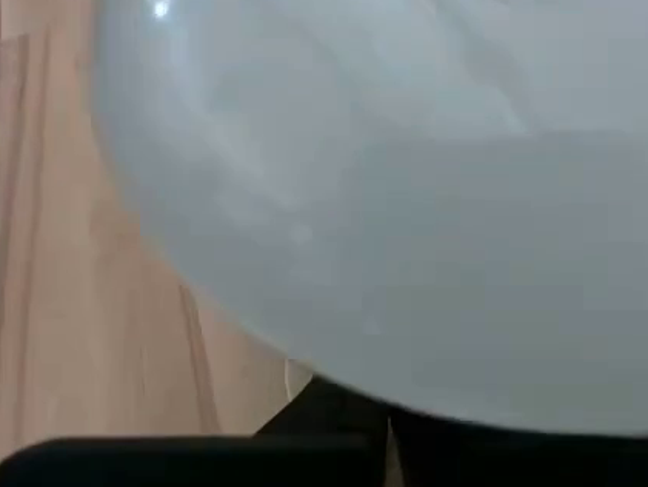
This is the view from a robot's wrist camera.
Behind the surface at [630, 449], at a greater camera distance, sits the surface at [26, 96], by 0.254 m.
Of the surface at [83, 350] and the surface at [76, 157], nearest the camera position is the surface at [83, 350].
The straight-line distance between the surface at [145, 429] and the surface at [83, 350] is 0.045 m.
The surface at [111, 301] is at a depth of 0.224 m.
Taking depth into account, the surface at [136, 390] and the surface at [111, 301] are 0.043 m apart.
